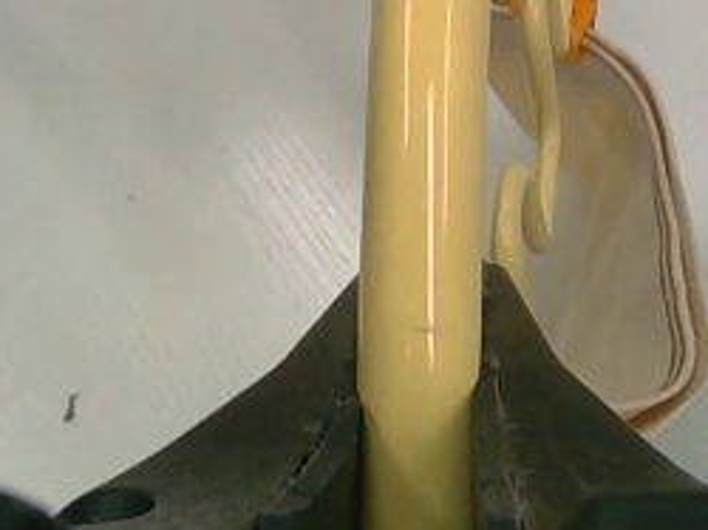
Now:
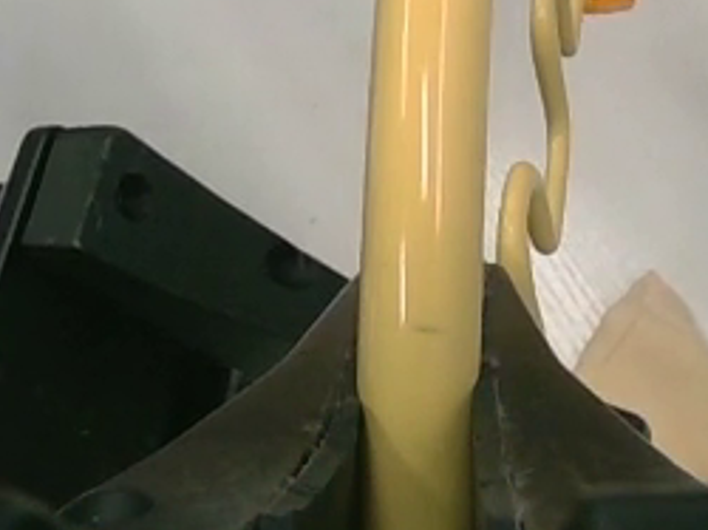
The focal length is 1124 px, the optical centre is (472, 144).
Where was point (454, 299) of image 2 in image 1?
moved
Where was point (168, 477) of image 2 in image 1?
on the gripper
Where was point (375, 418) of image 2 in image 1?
on the gripper
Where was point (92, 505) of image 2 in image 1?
on the gripper
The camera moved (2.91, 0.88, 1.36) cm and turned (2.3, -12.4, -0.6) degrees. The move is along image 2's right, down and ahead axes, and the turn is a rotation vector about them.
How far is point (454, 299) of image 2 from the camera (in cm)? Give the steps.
Same point in image 1: it moved, so can't triangulate
Depth by eye ≈ 9.9 cm
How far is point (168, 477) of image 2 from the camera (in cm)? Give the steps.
Same point in image 1: it moves with the camera, so can't triangulate
Depth by eye ≈ 8.0 cm
